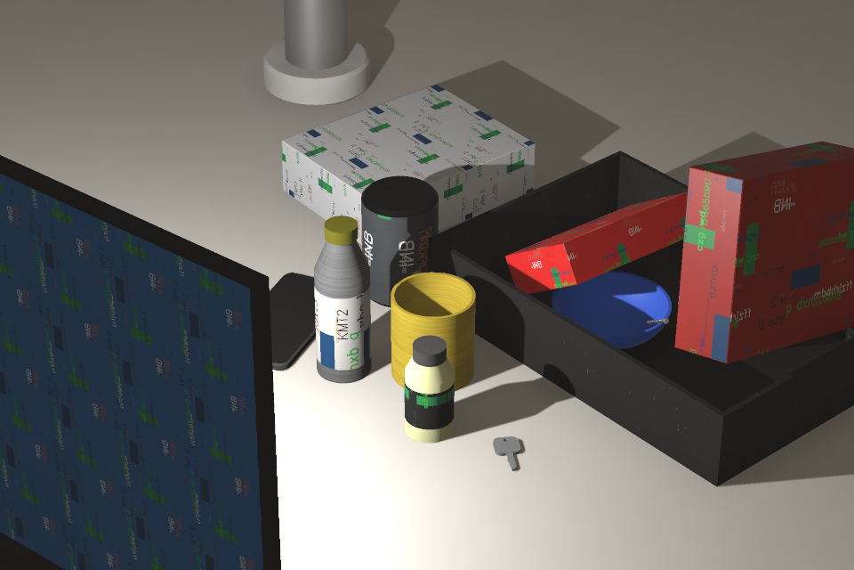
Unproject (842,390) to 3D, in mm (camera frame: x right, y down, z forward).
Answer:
(374, 95, 1994)

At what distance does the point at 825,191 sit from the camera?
1949mm

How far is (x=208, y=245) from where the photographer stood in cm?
224.6

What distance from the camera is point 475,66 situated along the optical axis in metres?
2.579

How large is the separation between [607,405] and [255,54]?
2.630 feet

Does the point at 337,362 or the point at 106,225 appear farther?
the point at 337,362

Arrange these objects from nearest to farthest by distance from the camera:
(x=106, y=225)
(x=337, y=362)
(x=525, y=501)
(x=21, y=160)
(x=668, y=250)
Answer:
(x=106, y=225)
(x=525, y=501)
(x=337, y=362)
(x=668, y=250)
(x=21, y=160)

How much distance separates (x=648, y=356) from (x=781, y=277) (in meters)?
0.192

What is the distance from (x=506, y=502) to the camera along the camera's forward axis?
1.898 meters

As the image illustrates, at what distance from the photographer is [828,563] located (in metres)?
1.832

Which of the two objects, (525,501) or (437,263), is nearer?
(525,501)

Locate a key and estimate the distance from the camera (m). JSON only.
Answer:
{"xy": [507, 449], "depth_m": 1.956}

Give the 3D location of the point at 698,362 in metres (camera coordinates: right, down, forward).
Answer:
(0.254, 0.073, 2.069)

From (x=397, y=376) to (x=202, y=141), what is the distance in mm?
505

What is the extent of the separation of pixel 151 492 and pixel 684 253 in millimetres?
580

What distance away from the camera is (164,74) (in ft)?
8.397

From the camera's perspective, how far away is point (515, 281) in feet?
6.960

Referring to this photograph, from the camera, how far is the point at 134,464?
5.081 feet
